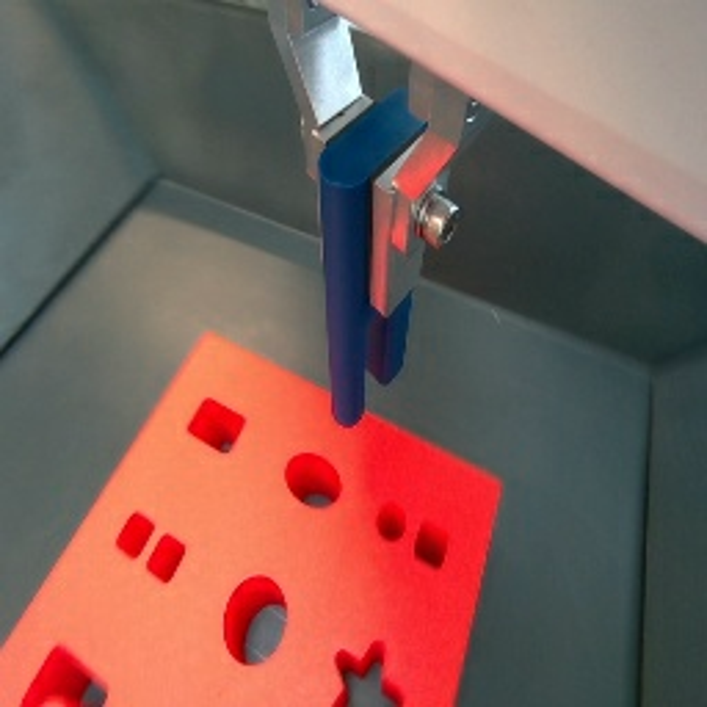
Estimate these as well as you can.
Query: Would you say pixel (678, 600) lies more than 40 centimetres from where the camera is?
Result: No.
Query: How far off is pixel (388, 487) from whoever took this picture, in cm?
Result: Roughly 27 centimetres.
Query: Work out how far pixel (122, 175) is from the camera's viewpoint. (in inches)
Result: Roughly 19 inches.
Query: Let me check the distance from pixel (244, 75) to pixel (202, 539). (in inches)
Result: Roughly 12 inches.
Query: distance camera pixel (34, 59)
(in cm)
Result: Roughly 43 centimetres.
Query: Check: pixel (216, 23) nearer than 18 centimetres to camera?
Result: No.
